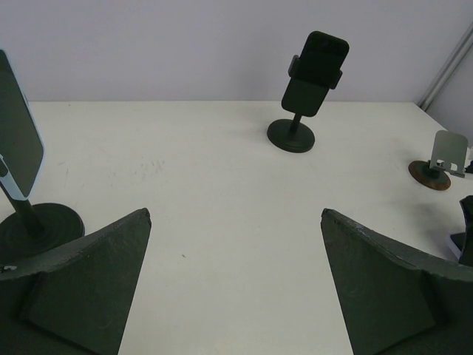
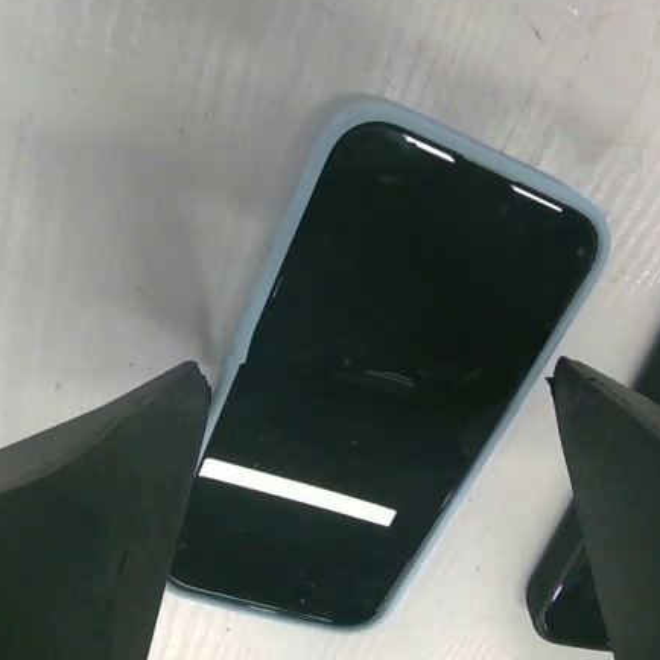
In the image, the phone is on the right.
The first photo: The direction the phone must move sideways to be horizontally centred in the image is left.
